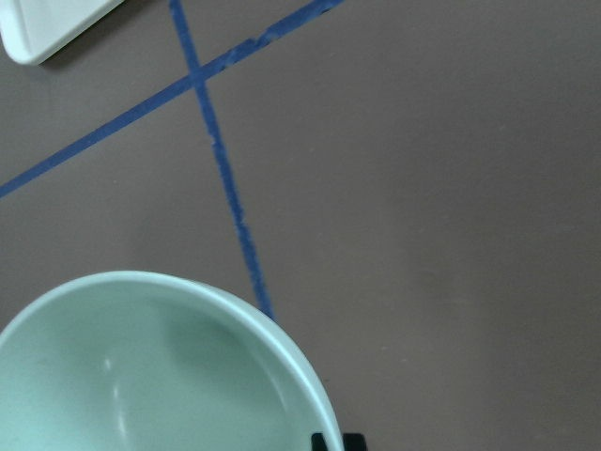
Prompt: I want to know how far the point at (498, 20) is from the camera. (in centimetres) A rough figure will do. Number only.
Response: 21

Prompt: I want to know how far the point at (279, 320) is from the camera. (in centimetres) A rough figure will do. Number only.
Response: 28

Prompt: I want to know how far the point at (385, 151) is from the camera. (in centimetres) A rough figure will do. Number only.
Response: 24

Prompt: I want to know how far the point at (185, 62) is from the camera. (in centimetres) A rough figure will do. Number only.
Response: 30

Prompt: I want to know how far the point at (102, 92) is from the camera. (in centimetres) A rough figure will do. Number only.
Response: 33

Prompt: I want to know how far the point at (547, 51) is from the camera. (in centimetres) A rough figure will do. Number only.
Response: 21

